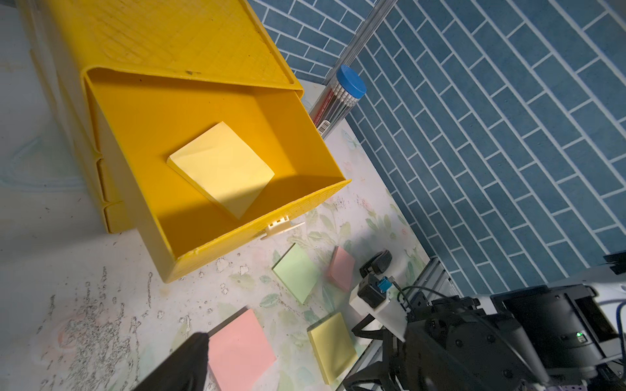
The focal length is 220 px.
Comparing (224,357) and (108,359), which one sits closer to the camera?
(108,359)

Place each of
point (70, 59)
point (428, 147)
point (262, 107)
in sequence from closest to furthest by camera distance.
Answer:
1. point (70, 59)
2. point (262, 107)
3. point (428, 147)

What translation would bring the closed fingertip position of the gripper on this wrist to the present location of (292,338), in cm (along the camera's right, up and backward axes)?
(-2.1, -14.4, -25.7)

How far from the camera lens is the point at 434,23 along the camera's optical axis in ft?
2.067

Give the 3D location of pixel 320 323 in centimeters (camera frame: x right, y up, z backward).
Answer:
(2.6, -19.1, -39.2)

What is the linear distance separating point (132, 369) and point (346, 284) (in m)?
0.356

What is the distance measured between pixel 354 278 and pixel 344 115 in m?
0.334

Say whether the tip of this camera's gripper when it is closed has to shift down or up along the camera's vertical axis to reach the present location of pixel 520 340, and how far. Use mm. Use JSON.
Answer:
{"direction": "down", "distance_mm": 60}

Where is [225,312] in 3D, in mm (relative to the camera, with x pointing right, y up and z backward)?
(-114, -137, -311)

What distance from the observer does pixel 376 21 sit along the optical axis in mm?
715

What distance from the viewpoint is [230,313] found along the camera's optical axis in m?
0.315

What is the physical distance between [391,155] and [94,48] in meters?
0.799

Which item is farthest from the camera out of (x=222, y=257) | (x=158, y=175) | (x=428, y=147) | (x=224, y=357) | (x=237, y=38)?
(x=428, y=147)

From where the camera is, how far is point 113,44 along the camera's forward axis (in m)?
0.134

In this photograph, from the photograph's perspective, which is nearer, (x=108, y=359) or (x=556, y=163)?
(x=108, y=359)

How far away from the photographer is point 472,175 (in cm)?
64.6

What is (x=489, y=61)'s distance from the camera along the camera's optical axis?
570 millimetres

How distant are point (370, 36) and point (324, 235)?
2.247 ft

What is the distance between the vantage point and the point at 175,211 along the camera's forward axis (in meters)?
0.182

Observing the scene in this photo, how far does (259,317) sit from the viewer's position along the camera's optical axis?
336 millimetres

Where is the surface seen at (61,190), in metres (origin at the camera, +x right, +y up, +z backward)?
(-0.298, 0.023, -0.267)

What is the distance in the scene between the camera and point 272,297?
1.186 ft

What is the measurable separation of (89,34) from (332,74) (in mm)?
869

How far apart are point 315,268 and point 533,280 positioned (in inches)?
25.01

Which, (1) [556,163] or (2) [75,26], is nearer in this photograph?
(2) [75,26]

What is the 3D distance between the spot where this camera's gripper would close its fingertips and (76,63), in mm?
178

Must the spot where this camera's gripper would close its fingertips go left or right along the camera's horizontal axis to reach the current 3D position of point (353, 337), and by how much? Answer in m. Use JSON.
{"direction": "right", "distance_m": 0.092}
